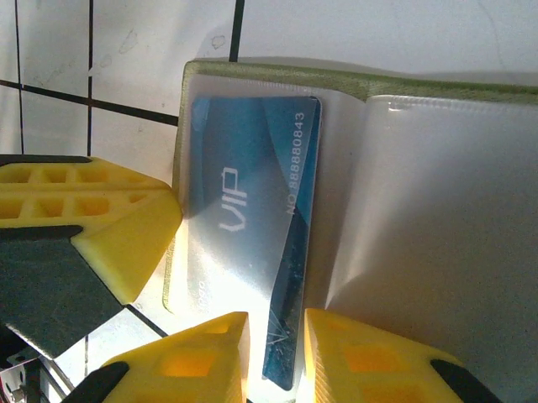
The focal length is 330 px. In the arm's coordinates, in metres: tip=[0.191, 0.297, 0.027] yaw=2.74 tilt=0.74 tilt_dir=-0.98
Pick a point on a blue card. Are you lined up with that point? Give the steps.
Blue card: pixel (252, 168)
Going straight down, the gripper lands at: (290, 318)
Offset right in the image ≈ -0.011 m
Offset up in the image ≈ 0.044 m
Image right, in the arm's axes = (cos(yaw), sin(yaw)) = (cos(2.74), sin(2.74)) = (-0.920, 0.391)
Image up, in the arm's axes = (-sin(yaw), cos(yaw)) = (-0.391, -0.920)
Move = offset right × image right + offset up × image up = -0.011 × (-0.920, 0.391) + 0.044 × (-0.391, -0.920) = (-0.007, -0.045) m
Goal = tip + move = (0.191, 0.297) + (-0.007, -0.045) = (0.184, 0.252) m
Length of the move = √((-0.007)² + (-0.045)²) = 0.046 m
Lined up (within 0.02 m)? 0.046 ≥ 0.02, so no
